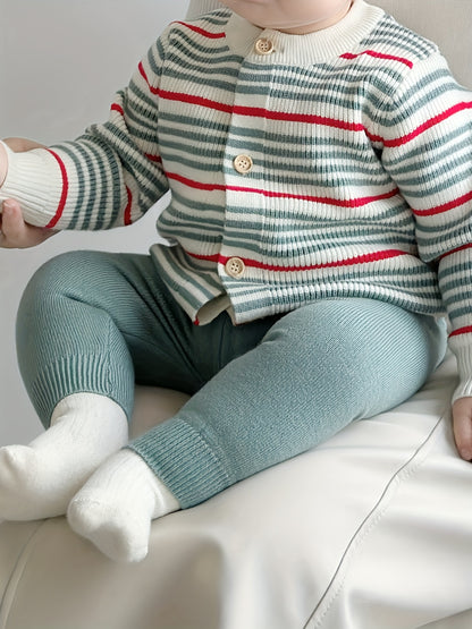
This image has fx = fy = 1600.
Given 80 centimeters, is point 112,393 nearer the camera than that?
no
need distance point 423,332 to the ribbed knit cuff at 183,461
301 millimeters
